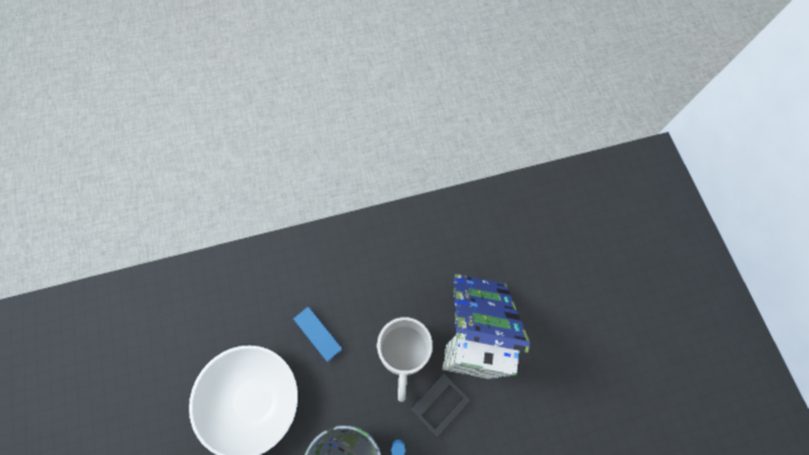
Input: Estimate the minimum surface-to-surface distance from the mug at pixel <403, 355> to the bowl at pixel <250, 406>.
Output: 12.2 cm
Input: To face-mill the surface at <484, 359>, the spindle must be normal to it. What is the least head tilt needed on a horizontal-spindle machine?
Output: 90°
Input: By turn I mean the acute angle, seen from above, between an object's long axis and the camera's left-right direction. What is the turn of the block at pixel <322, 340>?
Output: 49°
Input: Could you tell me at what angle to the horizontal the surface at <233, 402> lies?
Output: 3°
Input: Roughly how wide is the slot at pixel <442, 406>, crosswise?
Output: 2.7 cm
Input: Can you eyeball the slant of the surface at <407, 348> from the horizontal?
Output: 0°
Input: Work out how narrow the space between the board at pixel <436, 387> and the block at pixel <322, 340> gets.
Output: 13.3 cm
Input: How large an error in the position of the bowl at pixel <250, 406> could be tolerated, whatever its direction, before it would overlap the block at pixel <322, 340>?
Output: 5.1 cm
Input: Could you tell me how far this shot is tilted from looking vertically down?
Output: 19°
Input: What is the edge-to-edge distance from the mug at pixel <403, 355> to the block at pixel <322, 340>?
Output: 5.6 cm
